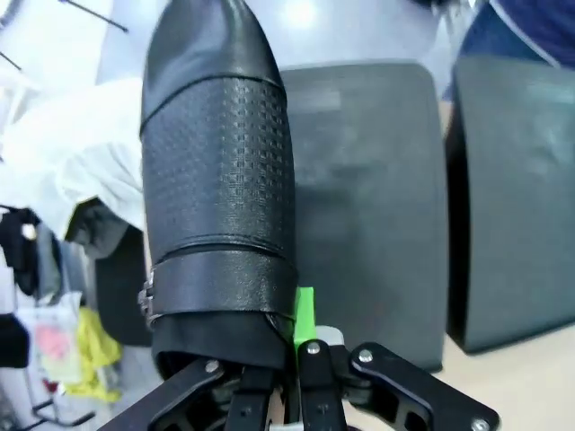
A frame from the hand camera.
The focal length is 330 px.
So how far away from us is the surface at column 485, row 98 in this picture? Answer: 21.5 cm.
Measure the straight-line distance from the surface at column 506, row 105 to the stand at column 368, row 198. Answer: 14.5 cm.
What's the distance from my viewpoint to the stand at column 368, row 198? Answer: 23.0 cm.
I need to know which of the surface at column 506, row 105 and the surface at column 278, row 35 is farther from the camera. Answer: The surface at column 278, row 35.
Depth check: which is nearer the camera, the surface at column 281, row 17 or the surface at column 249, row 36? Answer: The surface at column 249, row 36.
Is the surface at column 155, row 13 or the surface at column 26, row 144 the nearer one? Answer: The surface at column 26, row 144.
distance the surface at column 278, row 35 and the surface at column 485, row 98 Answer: 124.8 cm.
